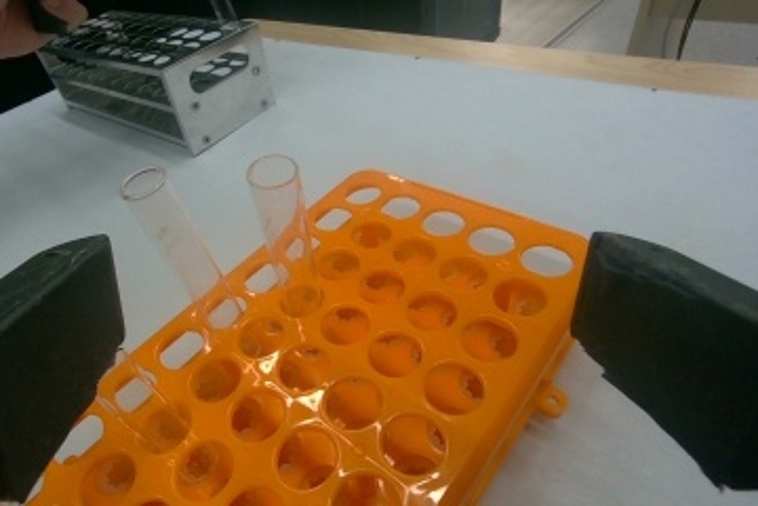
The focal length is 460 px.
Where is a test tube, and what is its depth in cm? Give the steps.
Location: (272, 176)
Opposite edges: (265, 239), (309, 230)
Apparent size = √((309 - 265)² + (239 - 230)²) = 45 px
Real size ≈ 1.4 cm
Distance from the camera = focal length · real size / apparent size = 460 · 1.4 / 45 = 14.3 cm
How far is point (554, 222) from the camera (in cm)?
25.4
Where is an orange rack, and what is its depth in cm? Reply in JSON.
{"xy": [361, 403], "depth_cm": 15.0}
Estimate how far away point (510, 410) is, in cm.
13.7
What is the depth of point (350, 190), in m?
0.23
